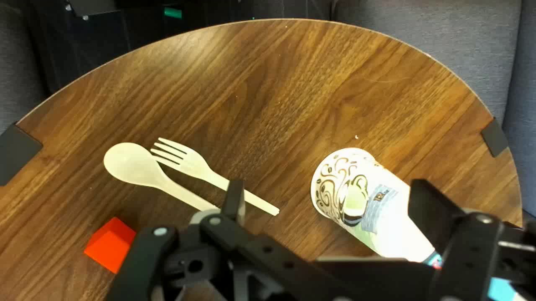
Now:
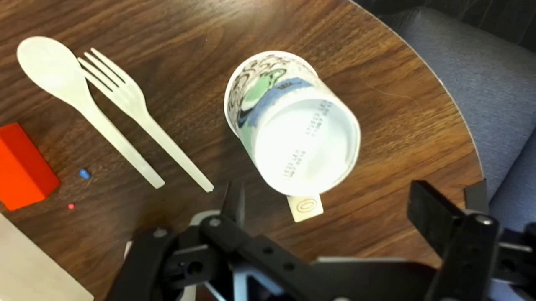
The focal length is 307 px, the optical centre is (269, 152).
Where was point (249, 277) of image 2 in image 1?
on the gripper
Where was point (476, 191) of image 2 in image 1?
[491, 132]
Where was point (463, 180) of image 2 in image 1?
[476, 125]
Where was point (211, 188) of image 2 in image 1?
[276, 211]
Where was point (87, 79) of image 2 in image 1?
[158, 162]
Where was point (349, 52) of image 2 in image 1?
[348, 61]
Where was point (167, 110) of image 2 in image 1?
[224, 161]
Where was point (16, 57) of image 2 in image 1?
[103, 166]
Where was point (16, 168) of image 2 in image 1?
hidden
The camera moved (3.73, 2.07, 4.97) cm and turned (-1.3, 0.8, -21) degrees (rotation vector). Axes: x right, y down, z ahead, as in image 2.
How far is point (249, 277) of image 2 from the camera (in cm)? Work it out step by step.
Match in image 1: it moves with the camera, so can't triangulate
Depth ≈ 9.1 cm
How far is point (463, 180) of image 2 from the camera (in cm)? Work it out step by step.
Match in image 1: (476, 125)
Lens distortion: small
Corrected for the turn = (476, 125) rotated by (1.3, -0.8, 21) degrees = (467, 193)
Parallax in y = 193 − 180 = 13 px
Pixels from centre = 193 − 152 = 41 px
Depth = (focal length × move down − pixels from centre × move ahead) / parallax = (307 × 2.07 − 41 × 4.97) / 13 = (635.49 − 203.77) / 13 = 431.72 / 13 = 33.2 cm
